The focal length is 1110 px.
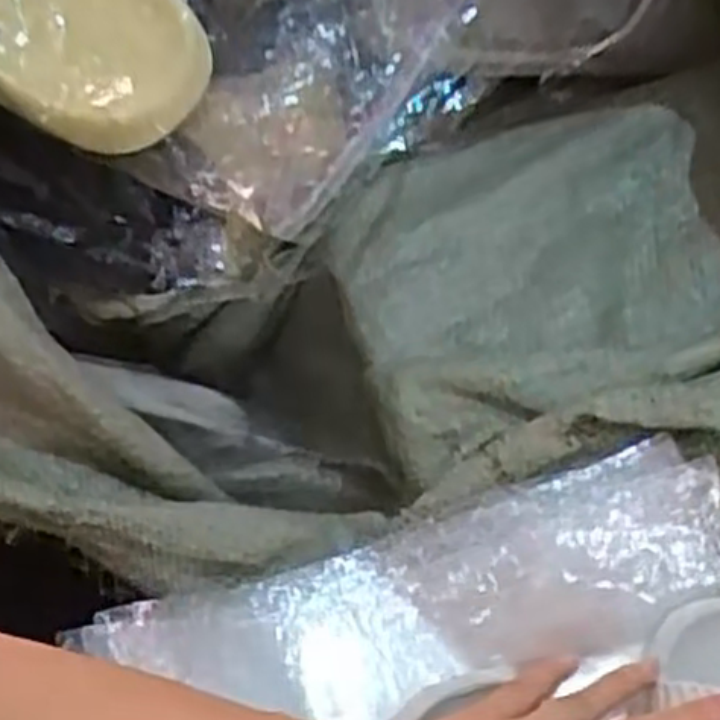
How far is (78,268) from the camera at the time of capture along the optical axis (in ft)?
1.88

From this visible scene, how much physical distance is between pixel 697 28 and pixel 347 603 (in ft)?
1.27

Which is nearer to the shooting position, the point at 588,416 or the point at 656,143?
the point at 588,416

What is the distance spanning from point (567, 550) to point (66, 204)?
1.000 feet

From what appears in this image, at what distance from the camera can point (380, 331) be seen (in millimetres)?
601

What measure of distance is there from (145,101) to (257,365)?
21.3 cm

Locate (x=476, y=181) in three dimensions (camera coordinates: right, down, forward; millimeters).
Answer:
(63, -96, 641)

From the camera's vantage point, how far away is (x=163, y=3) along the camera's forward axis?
0.51 m

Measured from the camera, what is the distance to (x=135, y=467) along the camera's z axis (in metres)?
0.55

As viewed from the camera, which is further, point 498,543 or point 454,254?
point 454,254

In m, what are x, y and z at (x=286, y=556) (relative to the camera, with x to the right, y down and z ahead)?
(-0.037, 0.098, 0.539)

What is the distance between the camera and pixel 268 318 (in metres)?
0.67

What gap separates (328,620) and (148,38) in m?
0.27

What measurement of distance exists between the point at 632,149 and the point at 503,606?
0.28m

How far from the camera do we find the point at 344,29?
0.62 m

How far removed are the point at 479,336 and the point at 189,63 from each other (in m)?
0.20

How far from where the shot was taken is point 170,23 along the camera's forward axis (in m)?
0.50

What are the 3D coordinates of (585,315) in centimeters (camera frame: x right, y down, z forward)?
(11.7, -2.1, 60.0)

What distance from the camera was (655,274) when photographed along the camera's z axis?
615mm

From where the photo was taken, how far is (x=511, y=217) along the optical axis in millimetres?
627
